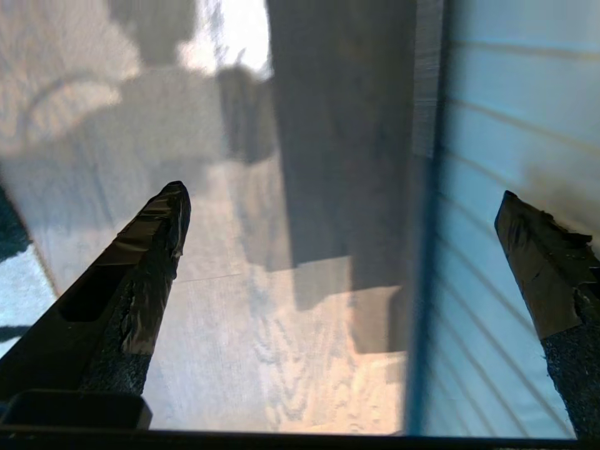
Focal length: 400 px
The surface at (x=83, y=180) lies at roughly 420 mm from the camera.
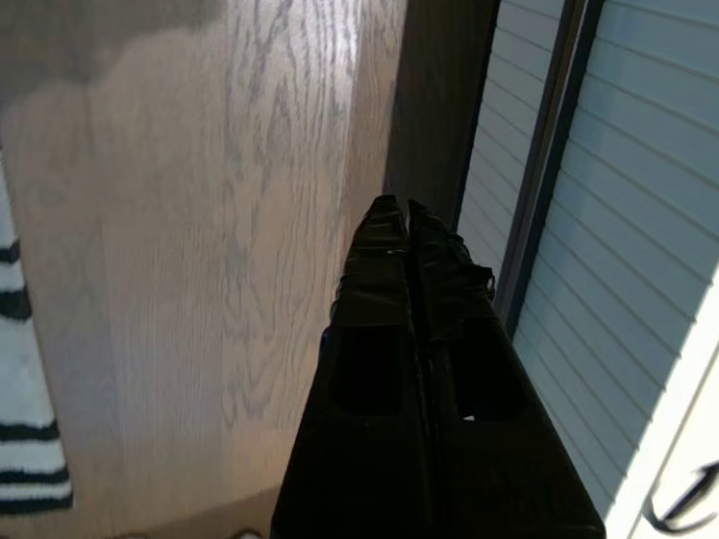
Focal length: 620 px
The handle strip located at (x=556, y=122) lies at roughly 397 mm from the camera.
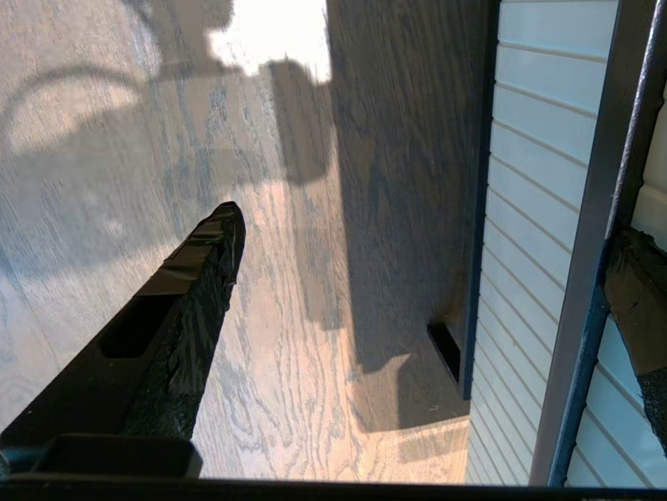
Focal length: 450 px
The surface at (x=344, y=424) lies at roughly 526 mm from the camera.
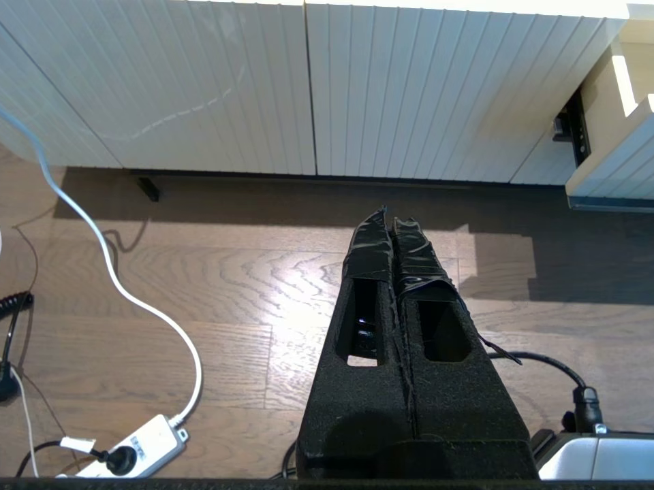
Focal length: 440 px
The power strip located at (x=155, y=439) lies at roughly 636 mm from the camera.
